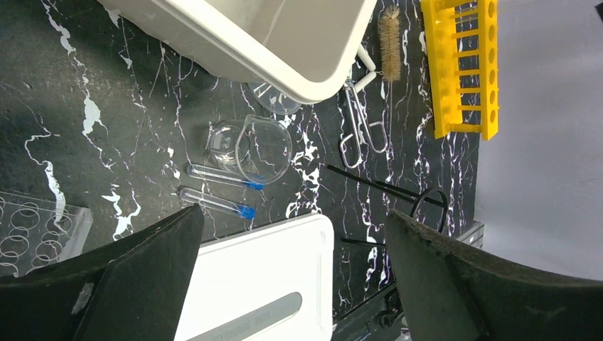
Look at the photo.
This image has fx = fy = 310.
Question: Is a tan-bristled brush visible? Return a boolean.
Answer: true

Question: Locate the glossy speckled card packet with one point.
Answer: glossy speckled card packet not visible

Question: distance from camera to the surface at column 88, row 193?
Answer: 25.0 centimetres

